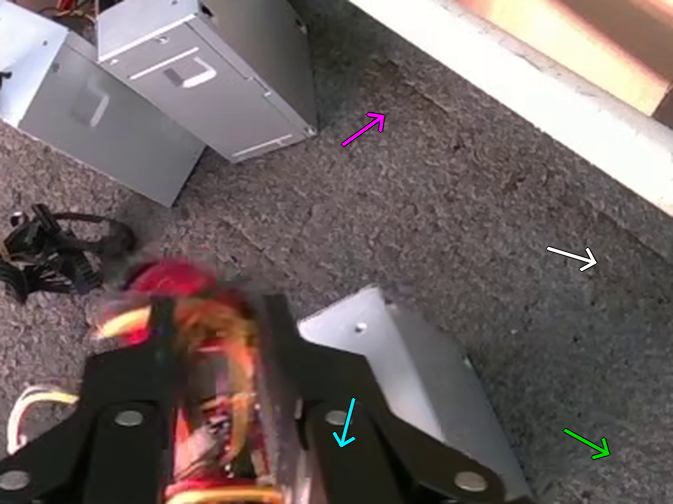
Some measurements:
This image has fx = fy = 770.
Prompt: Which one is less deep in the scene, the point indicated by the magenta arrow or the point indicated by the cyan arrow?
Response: the point indicated by the cyan arrow

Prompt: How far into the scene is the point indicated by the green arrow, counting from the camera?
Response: ~40.4 cm

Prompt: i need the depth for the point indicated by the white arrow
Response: ~43.1 cm

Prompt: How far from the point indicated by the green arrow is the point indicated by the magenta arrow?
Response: ~23.5 cm

